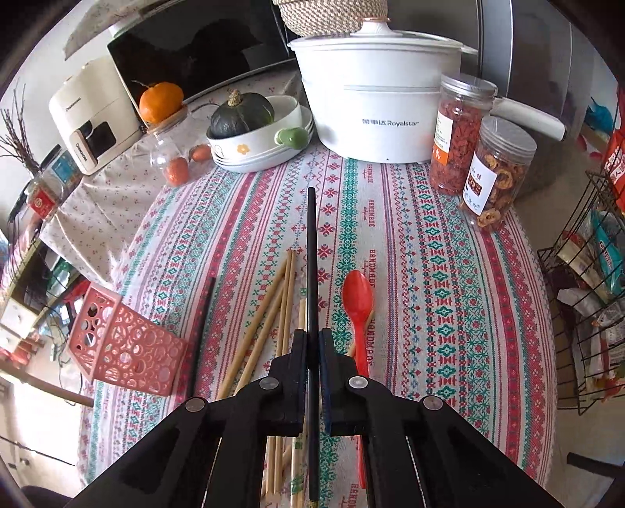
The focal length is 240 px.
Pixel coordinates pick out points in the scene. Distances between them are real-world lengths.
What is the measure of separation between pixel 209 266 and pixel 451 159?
29.9 cm

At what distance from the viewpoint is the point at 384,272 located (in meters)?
0.22

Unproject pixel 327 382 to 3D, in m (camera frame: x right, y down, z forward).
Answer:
(0.005, 0.038, 0.078)

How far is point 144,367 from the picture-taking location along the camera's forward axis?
0.535 feet

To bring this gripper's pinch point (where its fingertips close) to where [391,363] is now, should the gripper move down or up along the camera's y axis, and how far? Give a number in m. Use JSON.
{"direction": "down", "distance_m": 0.034}

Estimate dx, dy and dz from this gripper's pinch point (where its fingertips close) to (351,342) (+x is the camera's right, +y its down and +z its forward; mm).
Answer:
(30, 20, 65)

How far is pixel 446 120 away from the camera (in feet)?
0.59

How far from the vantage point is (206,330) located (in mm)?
223

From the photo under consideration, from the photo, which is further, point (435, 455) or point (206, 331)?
point (206, 331)

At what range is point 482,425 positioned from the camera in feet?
0.43

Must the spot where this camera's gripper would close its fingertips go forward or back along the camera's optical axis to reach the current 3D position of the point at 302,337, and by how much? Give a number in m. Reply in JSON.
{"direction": "back", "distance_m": 0.018}

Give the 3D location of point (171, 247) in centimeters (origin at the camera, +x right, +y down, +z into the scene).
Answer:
(-19.7, -3.8, 29.1)

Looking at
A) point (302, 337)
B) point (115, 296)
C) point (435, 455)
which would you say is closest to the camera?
point (435, 455)

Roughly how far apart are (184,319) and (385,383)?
0.21 m

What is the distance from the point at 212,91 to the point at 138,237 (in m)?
0.35

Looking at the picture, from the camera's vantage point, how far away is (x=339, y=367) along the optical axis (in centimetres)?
8.8

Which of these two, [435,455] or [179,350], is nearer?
[435,455]

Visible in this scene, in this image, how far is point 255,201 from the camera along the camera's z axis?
302 millimetres

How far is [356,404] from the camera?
0.07 m

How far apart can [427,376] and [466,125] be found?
0.23m

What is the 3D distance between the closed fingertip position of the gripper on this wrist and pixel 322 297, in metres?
0.09

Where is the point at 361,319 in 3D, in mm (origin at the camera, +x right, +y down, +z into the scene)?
(39, 37, 196)

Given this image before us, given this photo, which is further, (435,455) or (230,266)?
(230,266)

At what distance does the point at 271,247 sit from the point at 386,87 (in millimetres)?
216

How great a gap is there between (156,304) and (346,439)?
0.26m

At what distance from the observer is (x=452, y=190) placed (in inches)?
9.58

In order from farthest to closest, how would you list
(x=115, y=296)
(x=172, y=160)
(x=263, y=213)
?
(x=172, y=160) > (x=263, y=213) > (x=115, y=296)
